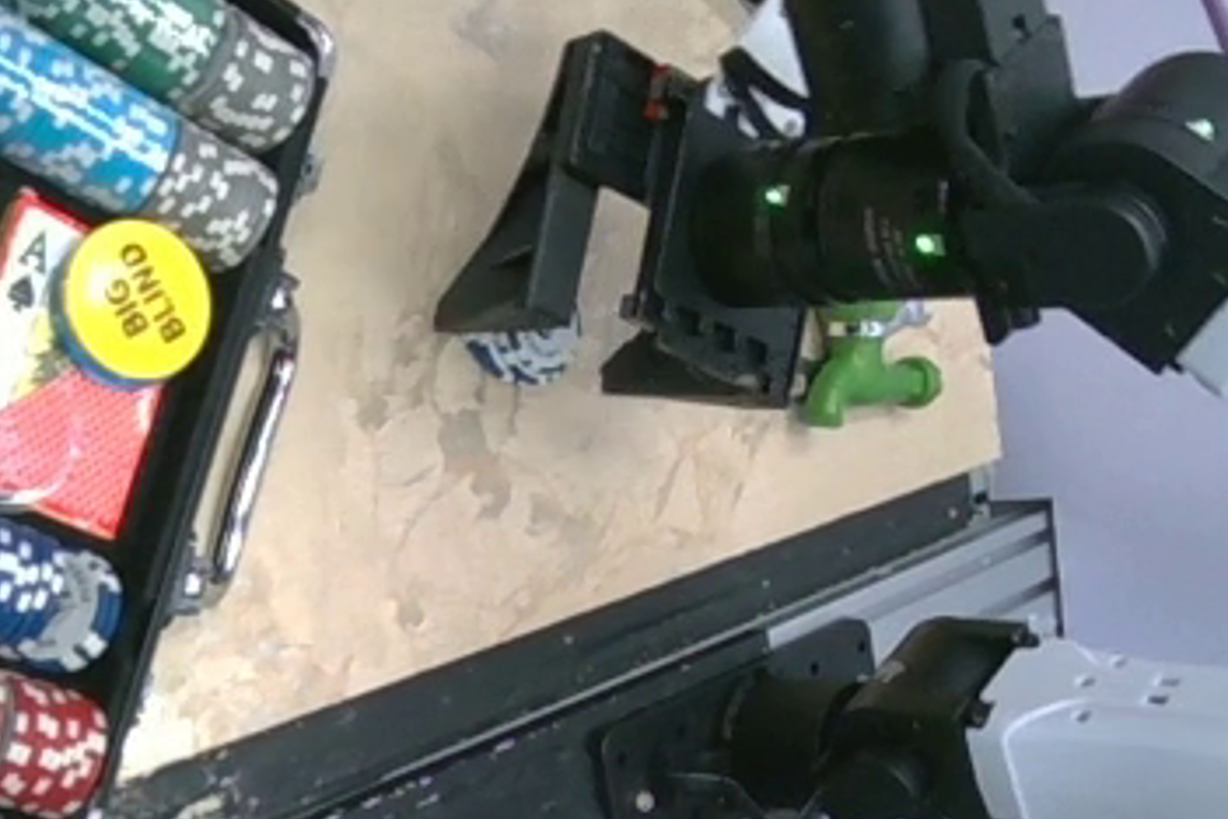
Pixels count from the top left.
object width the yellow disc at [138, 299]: 4.8 cm
